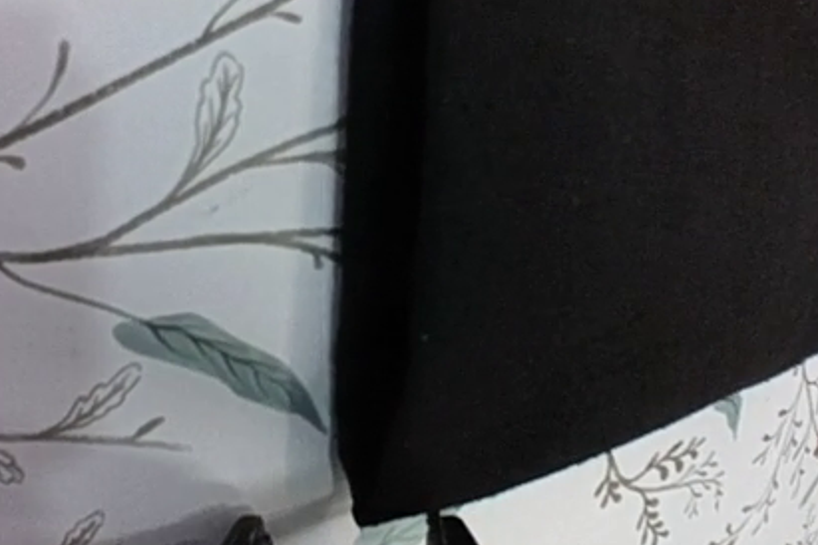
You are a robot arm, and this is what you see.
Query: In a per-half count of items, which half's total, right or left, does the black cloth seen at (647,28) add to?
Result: Right.
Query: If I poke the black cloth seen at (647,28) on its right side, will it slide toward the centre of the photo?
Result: Yes.
